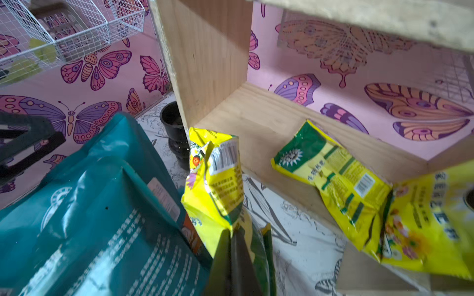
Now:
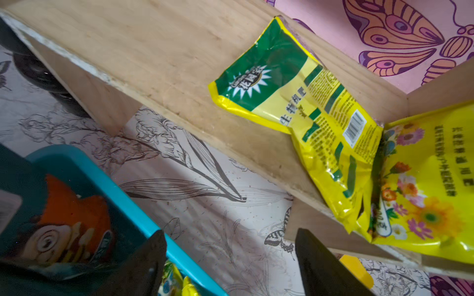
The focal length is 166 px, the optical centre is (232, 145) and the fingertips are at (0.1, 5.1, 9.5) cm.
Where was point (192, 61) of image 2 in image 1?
[261, 146]
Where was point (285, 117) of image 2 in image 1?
[310, 176]
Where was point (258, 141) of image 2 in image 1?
[297, 189]
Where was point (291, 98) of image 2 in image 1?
[314, 166]
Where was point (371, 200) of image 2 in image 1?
[380, 234]
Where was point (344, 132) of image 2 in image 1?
[355, 187]
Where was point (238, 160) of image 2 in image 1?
[286, 201]
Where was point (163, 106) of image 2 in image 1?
[248, 169]
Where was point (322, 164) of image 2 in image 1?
[334, 203]
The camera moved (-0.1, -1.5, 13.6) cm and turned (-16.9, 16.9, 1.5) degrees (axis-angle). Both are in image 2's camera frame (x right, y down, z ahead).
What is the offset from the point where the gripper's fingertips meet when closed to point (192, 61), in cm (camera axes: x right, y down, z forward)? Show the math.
Match in image 1: (261, 146)
Lens distortion: small, but non-square pixels can throw off triangulation
Depth ≈ 14.9 cm
Right of the camera ≈ -3.6 cm
Down from the camera ≈ -7.0 cm
Offset = (right, down, depth) - fingertips = (-3.6, -7.0, 14.9) - (0.1, 5.1, 9.5) = (-3.7, -12.1, 5.4) cm
Between the fingers? no
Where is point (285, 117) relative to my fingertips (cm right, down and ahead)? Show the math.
Match in image 1: (310, 176)
Lens distortion: small
With the camera's turn undone = (310, 176) rotated by (16.9, -16.9, -1.5) degrees = (256, 124)
Parallax in x = 256 - 285 = -29 px
Pixels from centre = 256 - 232 = 24 px
Depth = (focal length · move right - pixels from centre · move ahead) / parallax = (166 · (-0.1) - 24 · 13.6) / (-29) = (-16.6 - 326.4) / (-29) = -343 / (-29) = 11.8 cm
Right of the camera ≈ 3.7 cm
Down from the camera ≈ -1.8 cm
Offset = (right, down, depth) - fingertips = (3.7, -1.8, 11.8) - (0.1, 5.1, 9.5) = (3.6, -6.9, 2.3) cm
Between the fingers? no
